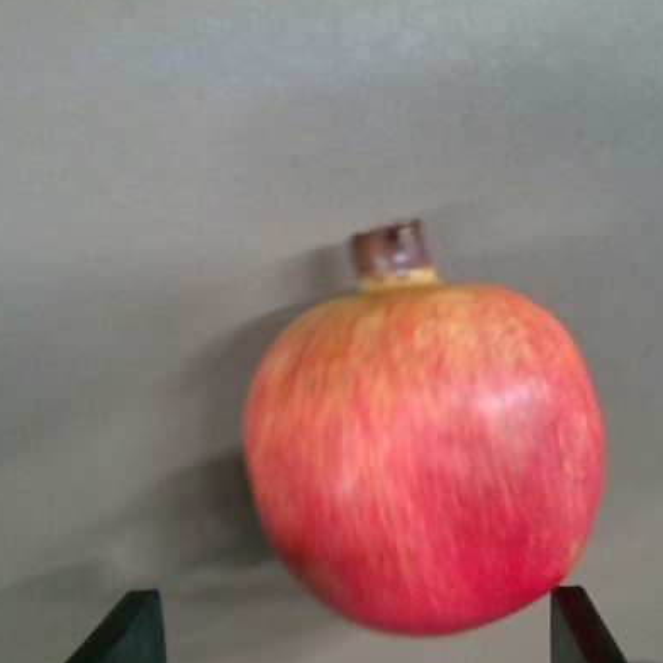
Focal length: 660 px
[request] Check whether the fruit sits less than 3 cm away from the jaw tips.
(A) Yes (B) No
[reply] B
